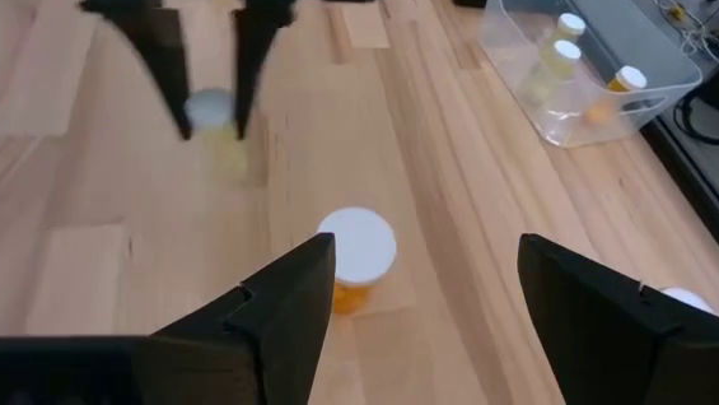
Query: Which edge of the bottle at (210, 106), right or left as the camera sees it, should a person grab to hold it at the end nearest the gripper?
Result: right
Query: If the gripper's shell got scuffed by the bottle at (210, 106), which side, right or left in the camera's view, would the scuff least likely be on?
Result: right
